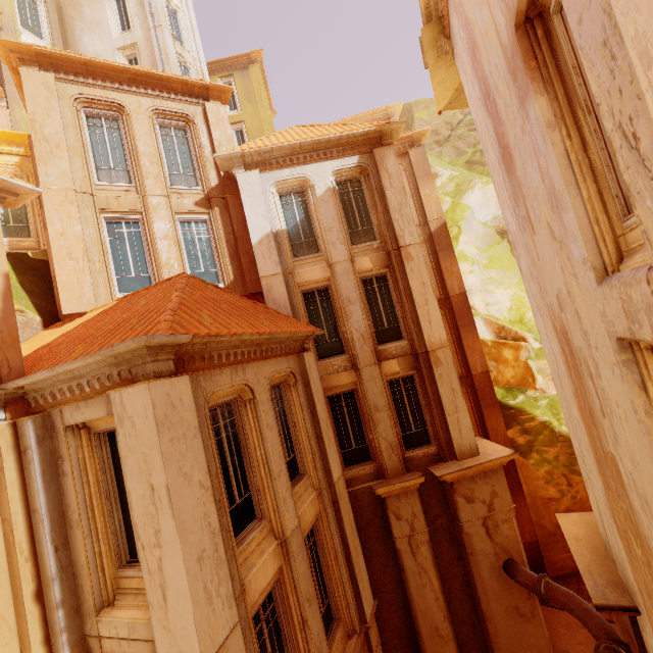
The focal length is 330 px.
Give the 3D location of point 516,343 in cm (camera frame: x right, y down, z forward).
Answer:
(1055, 93, 1809)

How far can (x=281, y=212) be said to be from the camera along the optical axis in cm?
1207

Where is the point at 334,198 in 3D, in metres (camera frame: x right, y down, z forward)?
(0.28, -4.73, 12.06)

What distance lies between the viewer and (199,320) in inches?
230

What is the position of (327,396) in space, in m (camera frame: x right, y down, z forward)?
(0.02, 2.47, 11.52)

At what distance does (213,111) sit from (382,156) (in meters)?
6.84

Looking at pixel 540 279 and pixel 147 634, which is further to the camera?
pixel 540 279

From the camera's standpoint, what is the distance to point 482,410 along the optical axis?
49.8 feet

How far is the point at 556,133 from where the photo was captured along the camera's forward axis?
151 inches

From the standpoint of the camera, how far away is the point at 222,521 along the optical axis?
18.1 ft

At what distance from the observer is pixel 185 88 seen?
40.5 feet

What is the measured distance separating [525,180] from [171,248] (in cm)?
1038

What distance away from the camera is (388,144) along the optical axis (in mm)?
12258

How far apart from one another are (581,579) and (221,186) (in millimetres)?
22455

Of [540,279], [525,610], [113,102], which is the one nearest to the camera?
[540,279]

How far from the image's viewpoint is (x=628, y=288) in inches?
120

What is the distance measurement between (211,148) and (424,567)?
16.8 meters

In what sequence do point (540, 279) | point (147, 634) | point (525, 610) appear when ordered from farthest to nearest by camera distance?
point (525, 610)
point (540, 279)
point (147, 634)

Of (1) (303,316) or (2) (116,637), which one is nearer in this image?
(2) (116,637)

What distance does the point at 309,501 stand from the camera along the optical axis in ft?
28.1

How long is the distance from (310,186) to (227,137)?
13.4 ft

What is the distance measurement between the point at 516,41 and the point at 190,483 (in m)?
7.37

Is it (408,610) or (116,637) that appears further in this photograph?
(408,610)
